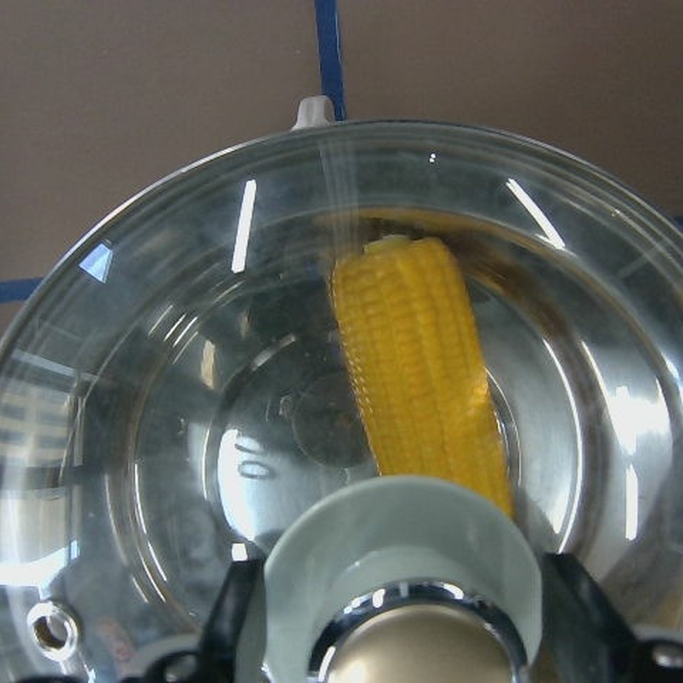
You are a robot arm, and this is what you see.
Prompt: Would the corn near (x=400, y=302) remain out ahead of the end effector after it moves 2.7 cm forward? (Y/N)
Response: Y.

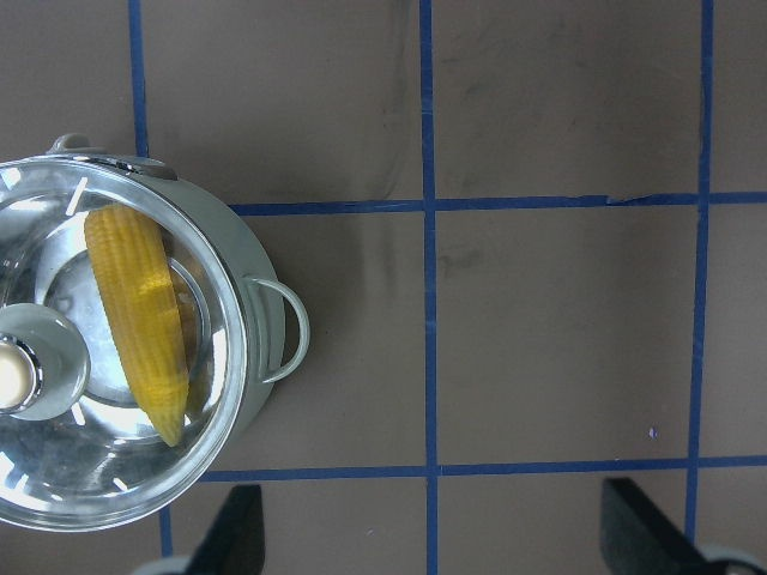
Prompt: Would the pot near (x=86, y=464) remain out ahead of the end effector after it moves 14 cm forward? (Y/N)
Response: Y.

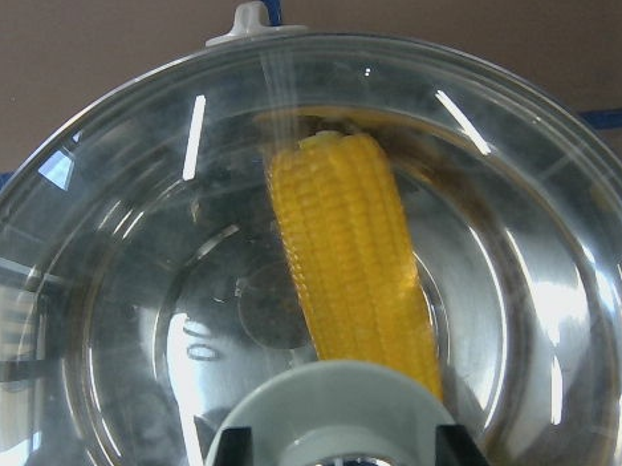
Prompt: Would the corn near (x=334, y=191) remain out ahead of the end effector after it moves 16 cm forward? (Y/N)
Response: N.

